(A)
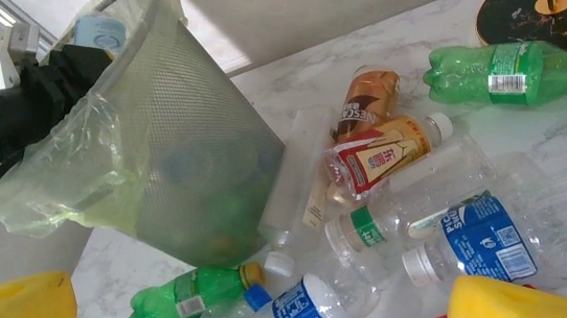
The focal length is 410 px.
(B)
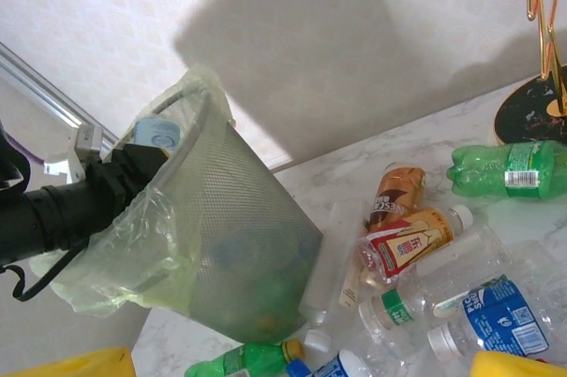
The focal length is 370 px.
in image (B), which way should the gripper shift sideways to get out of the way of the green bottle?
Left
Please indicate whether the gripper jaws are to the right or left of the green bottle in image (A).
Left
